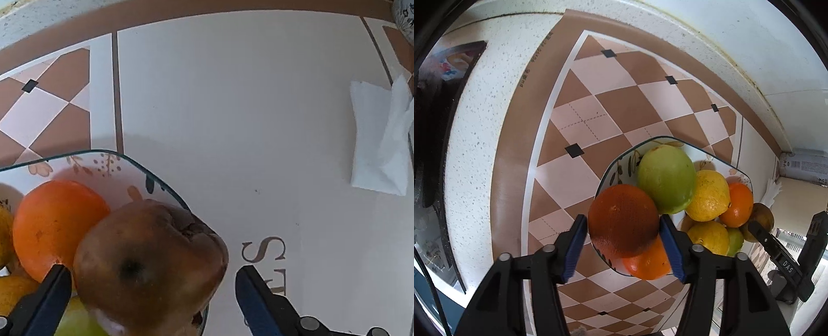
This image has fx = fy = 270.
**Question:** Which sits in front relative to the camera, the brown apple at x=150, y=273 or the orange at x=59, y=225?
**Answer:** the brown apple

**Question:** Check if the patterned plate at x=85, y=164 is closer to camera than point x=1, y=59. (Y/N)
**Answer:** Y

**Question:** please estimate depth for point x=258, y=83
**Answer:** about 18.2 cm

